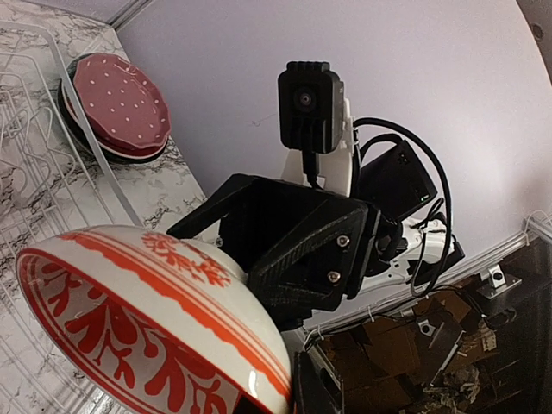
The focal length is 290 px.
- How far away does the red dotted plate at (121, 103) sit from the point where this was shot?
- 39.1 cm
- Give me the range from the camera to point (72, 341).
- 10.3 cm
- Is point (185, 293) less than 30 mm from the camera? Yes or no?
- no
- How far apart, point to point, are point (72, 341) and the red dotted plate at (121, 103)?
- 40.1 cm
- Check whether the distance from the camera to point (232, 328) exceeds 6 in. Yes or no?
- no
